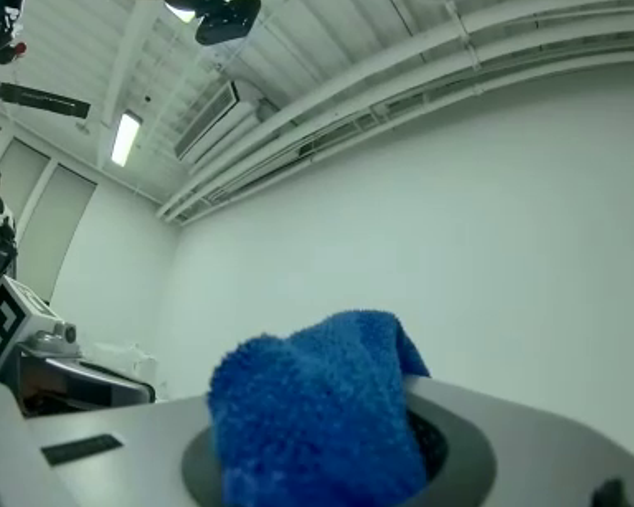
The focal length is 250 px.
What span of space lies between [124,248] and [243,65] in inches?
129.45

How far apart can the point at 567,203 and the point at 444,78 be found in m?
0.86

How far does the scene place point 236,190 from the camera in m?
2.60

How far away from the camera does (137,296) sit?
338.6 centimetres

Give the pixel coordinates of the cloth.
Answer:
[306,431]

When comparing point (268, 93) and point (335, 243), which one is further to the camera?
point (268, 93)

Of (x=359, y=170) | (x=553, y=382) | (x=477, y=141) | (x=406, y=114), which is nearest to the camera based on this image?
(x=553, y=382)

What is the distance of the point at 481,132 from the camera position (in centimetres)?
94.7

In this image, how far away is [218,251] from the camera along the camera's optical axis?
2490 mm

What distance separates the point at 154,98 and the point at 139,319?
302.4cm

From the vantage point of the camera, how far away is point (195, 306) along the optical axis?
8.183 ft

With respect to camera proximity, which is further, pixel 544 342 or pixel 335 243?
pixel 335 243

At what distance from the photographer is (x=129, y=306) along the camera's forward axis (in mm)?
3278

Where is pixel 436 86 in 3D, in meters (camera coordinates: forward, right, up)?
(1.070, 0.613, 0.892)

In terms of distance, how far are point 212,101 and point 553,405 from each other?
2.57 metres

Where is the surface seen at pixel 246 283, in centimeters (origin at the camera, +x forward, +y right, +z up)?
(189.8, -54.3, -22.9)

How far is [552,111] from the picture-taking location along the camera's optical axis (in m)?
0.71

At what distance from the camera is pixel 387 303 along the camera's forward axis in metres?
1.04
